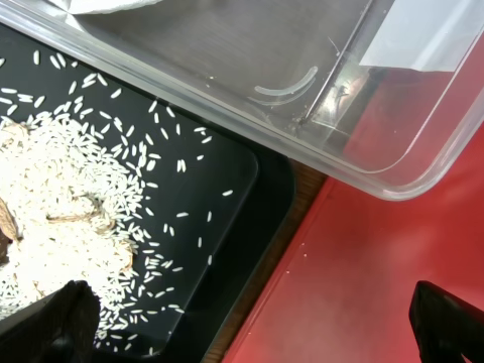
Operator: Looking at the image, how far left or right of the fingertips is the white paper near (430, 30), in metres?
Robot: right: 0.074 m
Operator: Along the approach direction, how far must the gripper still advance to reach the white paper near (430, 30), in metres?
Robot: 0.079 m
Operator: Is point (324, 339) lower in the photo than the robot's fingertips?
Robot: yes
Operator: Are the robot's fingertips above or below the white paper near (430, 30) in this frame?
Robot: below
